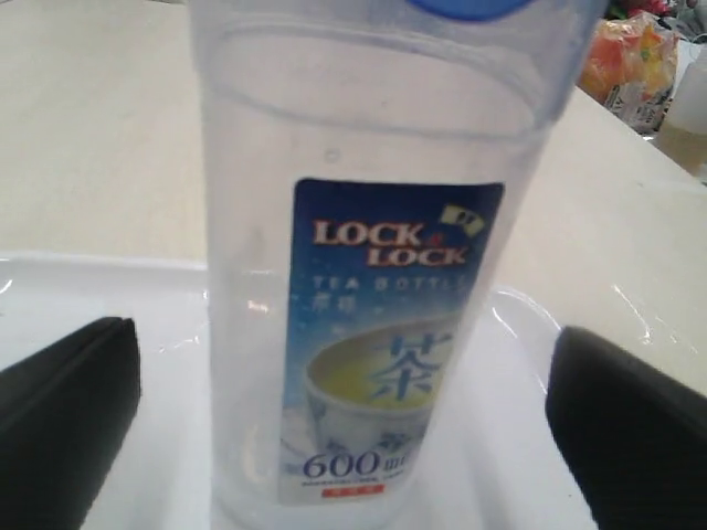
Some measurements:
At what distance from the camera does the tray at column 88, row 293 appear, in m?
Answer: about 0.222 m
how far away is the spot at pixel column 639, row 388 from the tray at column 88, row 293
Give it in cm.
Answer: about 20.2 cm
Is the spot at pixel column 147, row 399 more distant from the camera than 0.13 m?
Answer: yes
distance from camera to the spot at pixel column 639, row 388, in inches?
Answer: about 3.5 in
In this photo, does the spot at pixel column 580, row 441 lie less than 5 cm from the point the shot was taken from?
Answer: no
